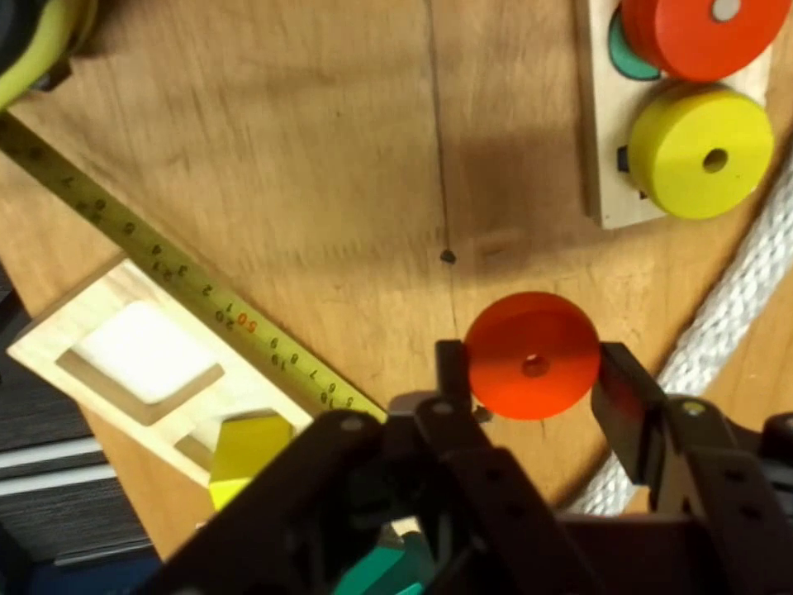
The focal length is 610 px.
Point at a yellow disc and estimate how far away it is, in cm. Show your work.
Pixel: (701, 135)
Edge pixels: (643, 112), (756, 187)
Span in the image = sqrt((756 - 643)^2 + (187 - 112)^2) = 136 px
True span: about 4.0 cm
Distance from the camera = focal length * true span / span in the image = 610 * 4.0 / 136 = 17.9 cm
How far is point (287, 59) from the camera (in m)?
0.170
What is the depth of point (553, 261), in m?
0.219
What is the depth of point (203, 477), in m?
0.234
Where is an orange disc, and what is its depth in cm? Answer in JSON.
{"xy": [532, 344], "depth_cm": 16.6}
